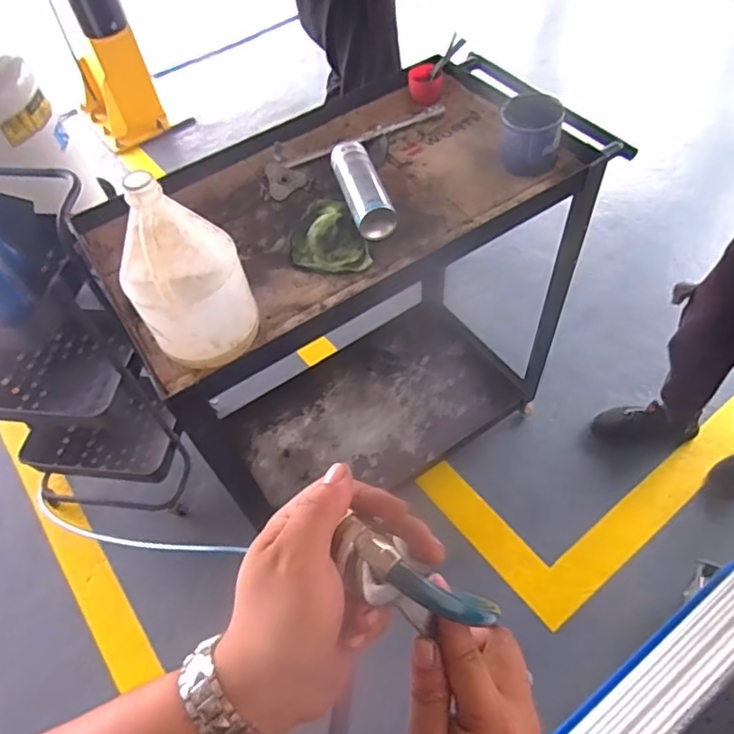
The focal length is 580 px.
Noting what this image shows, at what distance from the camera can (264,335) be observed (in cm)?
83.3

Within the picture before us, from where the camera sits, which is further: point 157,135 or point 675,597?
point 157,135

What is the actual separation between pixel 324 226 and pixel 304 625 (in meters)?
0.756

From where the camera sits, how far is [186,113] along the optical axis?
2547mm

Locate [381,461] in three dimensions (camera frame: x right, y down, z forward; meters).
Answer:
(0.040, 0.251, 1.527)

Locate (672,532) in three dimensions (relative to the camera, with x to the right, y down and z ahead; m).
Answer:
(0.739, 0.402, 1.393)

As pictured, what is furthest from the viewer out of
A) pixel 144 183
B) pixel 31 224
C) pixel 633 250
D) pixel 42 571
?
pixel 633 250

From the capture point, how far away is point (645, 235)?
1882 millimetres

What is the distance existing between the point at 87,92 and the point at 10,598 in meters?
1.993

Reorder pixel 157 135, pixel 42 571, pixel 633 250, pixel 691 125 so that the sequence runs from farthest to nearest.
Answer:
1. pixel 157 135
2. pixel 691 125
3. pixel 633 250
4. pixel 42 571

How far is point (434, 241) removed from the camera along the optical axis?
0.914 metres

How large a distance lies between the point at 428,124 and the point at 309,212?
32.3 centimetres

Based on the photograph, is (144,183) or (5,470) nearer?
(144,183)

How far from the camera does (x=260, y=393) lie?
1.684 m

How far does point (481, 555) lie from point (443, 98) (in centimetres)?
104.5

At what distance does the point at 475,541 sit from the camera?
4.721ft

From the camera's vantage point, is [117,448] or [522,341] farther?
[522,341]

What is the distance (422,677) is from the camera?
32.6 cm

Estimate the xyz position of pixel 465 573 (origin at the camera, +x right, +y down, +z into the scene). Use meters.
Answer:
(0.244, 0.514, 1.430)

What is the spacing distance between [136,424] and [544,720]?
121.6cm

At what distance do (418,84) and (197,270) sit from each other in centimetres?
68.3

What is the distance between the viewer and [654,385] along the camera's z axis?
1663mm

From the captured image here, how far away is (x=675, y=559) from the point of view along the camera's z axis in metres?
1.342
